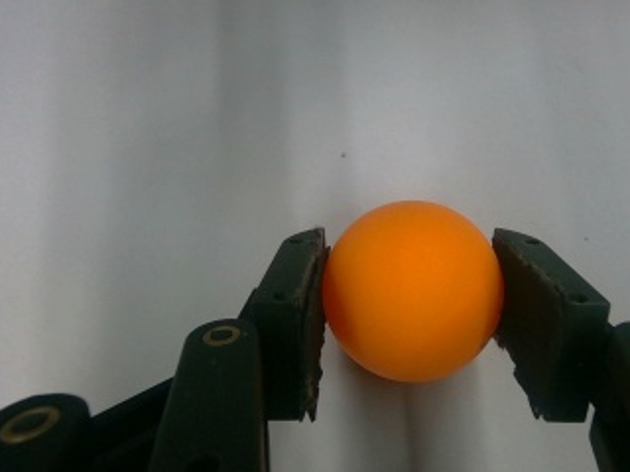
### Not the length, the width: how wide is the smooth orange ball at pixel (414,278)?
35 mm

